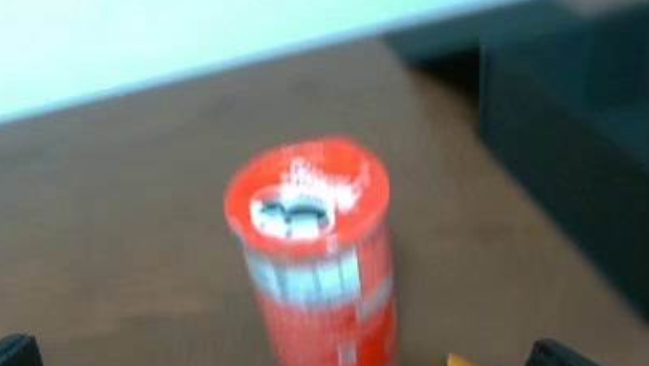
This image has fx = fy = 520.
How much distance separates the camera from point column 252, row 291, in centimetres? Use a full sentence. Relative to the camera, point column 252, row 291 sits at a depth of 31.9 cm.
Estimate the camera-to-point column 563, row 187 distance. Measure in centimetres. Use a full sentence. Measured from the camera, point column 563, row 187 is 31.3 cm away.
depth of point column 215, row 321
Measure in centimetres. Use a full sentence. In camera coordinates, point column 215, row 321 has a depth of 30.3 cm.
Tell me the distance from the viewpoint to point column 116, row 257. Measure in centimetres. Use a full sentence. Along the camera's viewing axis, point column 116, row 257 is 36.0 cm out.
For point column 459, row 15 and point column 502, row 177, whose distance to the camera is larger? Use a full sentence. Ranking point column 459, row 15 and point column 502, row 177 by depth, the farther comes out as point column 459, row 15.
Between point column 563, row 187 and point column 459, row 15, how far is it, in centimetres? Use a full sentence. In the real scene, point column 459, row 15 and point column 563, row 187 are separated by 36.7 cm, point to point.
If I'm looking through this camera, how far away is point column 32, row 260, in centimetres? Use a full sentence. The estimated depth of point column 32, row 260 from the camera is 36.9 cm.
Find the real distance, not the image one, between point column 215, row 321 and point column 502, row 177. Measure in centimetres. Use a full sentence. Taking depth into account, point column 215, row 321 and point column 502, row 177 are 21.8 cm apart.
